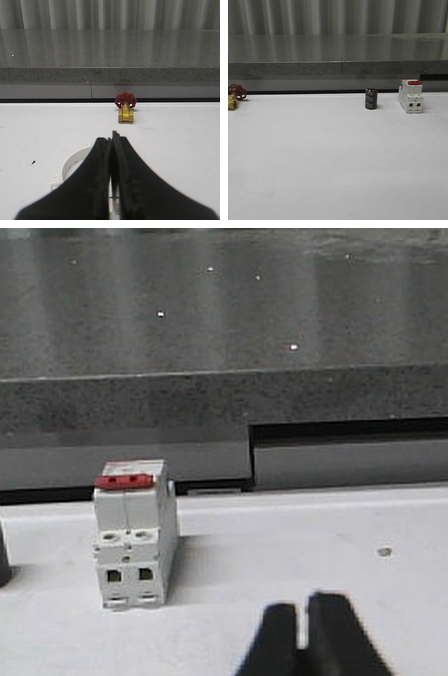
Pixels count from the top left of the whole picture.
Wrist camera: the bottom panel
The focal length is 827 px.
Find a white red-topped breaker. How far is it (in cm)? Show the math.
Pixel: (133, 536)
Edges: (136, 461), (136, 606)
Size in pixels = 606 − 461 = 145 px
Real size ≈ 8.2 cm
Depth = focal length × real size ÷ size in pixels = 827 × 8.2 ÷ 145 = 46.8 cm
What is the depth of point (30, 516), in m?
0.582
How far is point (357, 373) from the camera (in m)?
0.545
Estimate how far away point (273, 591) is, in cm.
48.1
